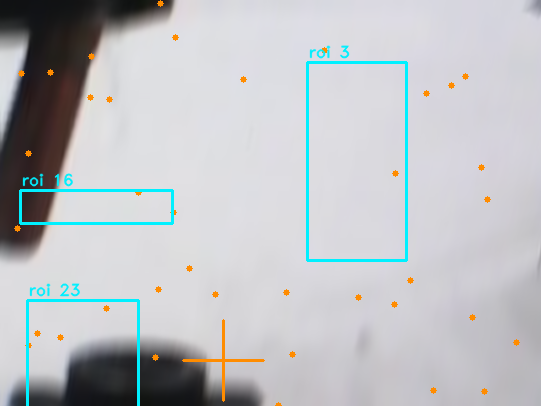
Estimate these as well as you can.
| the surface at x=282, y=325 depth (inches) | 14.9 |
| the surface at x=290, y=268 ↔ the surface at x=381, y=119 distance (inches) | 5.1 |
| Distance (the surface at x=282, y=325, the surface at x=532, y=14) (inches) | 12.1 |
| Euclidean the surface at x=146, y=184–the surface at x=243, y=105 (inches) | 3.4 |
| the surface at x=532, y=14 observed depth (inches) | 23.4 |
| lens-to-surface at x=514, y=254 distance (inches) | 16.4 |
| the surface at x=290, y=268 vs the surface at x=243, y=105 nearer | surface at x=290, y=268 |
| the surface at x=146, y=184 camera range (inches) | 17.9 |
